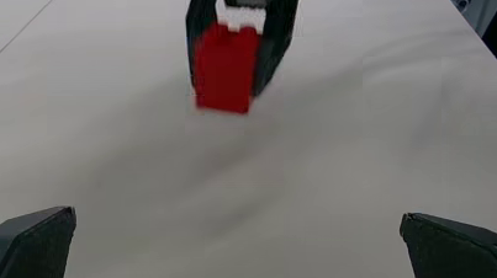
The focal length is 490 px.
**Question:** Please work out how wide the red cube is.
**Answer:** For the red cube, the width is 32 millimetres.

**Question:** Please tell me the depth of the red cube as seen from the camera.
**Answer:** The range from the camera to the red cube is 261 millimetres.

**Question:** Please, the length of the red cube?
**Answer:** Judging from the image, the red cube is about 46 millimetres long.

